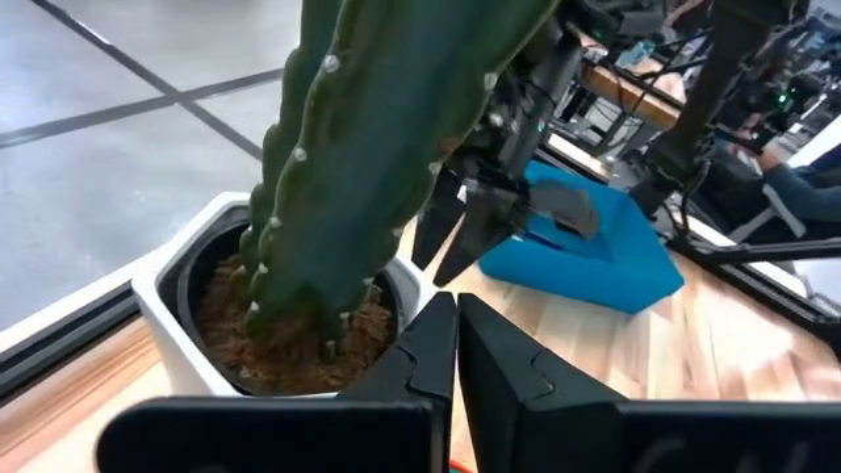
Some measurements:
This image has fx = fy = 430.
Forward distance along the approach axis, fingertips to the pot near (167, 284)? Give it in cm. 7.3 cm
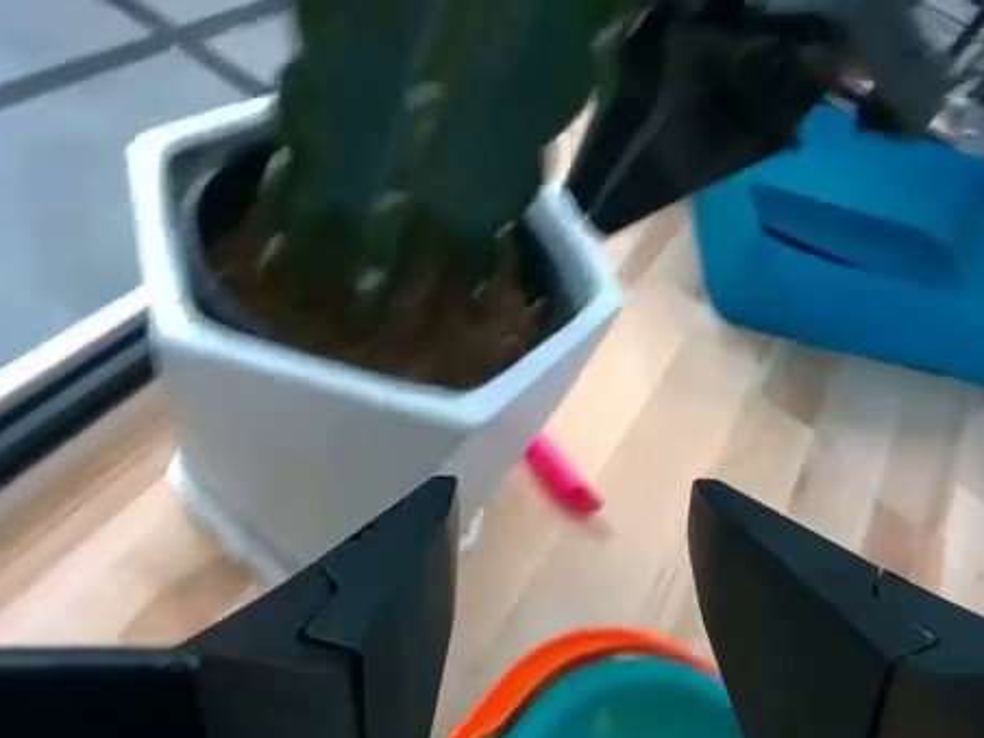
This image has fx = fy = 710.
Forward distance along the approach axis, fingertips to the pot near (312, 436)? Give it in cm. 7.6 cm
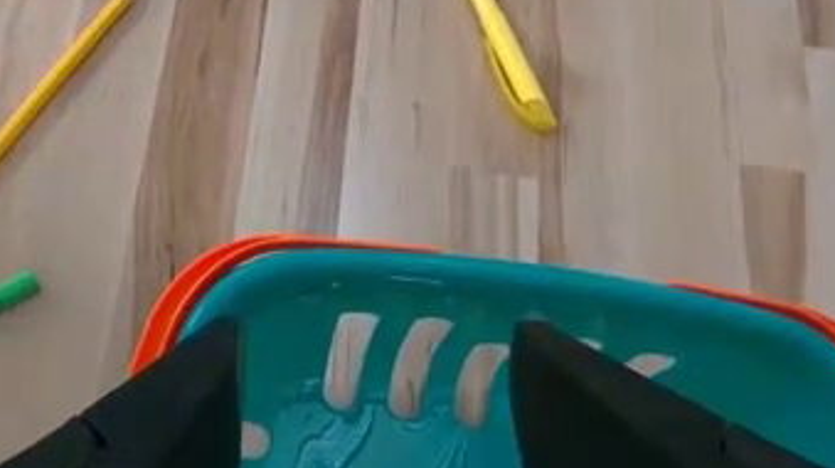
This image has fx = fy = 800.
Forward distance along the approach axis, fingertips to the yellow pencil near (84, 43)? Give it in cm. 28.0 cm
